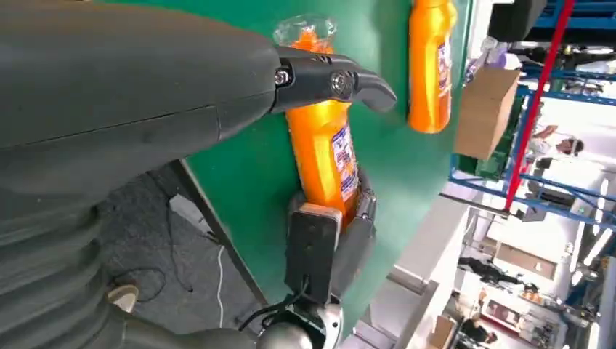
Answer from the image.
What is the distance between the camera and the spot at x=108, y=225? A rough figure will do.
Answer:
About 98 cm.
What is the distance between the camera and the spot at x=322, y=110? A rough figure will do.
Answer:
About 32 cm.
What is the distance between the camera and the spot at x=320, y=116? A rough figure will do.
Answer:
About 32 cm.
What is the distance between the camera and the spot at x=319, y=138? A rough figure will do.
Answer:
About 33 cm.
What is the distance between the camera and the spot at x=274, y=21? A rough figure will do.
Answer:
About 31 cm.
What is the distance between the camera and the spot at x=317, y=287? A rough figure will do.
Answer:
About 33 cm.
